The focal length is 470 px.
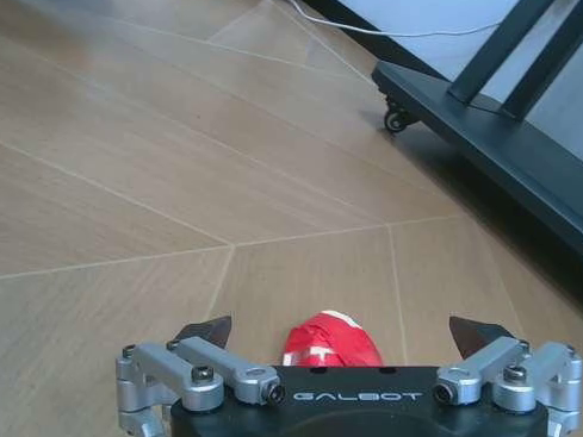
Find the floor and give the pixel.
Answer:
(123,204)

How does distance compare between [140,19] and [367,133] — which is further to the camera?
[367,133]

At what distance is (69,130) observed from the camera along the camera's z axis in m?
0.355

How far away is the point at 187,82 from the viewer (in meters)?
0.524

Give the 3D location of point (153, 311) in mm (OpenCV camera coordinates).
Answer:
(-76, 51, 260)

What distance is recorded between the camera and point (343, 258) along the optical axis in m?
0.387

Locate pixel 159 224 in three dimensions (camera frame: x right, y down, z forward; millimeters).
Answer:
(-89, 4, 319)

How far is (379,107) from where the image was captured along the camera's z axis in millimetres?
823

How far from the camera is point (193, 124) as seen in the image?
1.491 ft

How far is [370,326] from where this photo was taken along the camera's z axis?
33.4 cm

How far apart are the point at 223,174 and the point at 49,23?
0.837 ft

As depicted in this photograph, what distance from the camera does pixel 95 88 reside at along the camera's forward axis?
420mm

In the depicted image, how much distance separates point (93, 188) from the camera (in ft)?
1.039

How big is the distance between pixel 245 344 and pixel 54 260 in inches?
4.47

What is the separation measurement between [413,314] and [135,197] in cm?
22.9

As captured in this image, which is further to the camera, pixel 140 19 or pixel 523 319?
pixel 140 19

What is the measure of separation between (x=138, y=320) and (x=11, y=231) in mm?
85

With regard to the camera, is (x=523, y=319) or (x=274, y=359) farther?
(x=523, y=319)
